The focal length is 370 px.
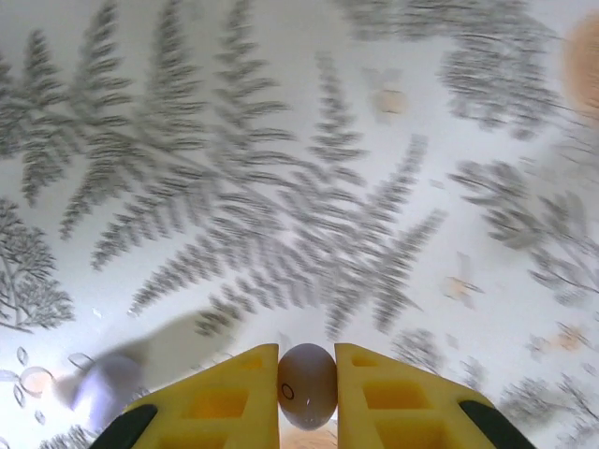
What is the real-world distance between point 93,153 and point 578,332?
0.20 m

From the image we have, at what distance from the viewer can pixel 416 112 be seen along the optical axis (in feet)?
0.42

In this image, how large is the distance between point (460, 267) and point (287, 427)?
87 millimetres

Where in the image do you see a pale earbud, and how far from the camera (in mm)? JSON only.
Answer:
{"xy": [308, 383], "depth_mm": 84}

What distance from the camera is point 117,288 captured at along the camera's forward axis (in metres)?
0.11

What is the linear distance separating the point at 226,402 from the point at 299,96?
90mm

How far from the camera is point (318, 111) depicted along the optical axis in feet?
0.39

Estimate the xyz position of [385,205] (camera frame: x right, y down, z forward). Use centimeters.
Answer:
(2.9, -0.7, 12.9)

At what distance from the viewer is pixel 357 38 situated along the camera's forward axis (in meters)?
0.12

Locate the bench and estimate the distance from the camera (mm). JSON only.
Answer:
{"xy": [282, 140], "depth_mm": 118}

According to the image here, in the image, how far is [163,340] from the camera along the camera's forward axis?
0.389 feet

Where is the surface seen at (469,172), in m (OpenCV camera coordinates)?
(0.062, -0.019, 0.134)

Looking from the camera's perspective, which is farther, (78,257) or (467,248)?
(467,248)

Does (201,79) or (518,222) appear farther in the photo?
(518,222)

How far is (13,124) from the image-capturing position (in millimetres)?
102

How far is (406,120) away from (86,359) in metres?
0.13

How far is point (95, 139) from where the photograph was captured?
10.7 cm

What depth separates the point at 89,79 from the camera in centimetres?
10.4

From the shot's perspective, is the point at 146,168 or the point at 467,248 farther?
the point at 467,248
